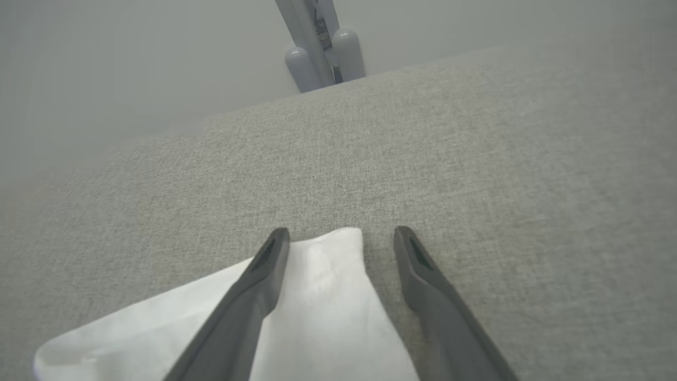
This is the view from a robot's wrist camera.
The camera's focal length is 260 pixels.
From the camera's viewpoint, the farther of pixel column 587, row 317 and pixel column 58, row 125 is pixel column 58, row 125.
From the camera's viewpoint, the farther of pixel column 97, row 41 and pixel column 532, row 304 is pixel column 97, row 41.
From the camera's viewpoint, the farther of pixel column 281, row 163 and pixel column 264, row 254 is pixel column 281, row 163.
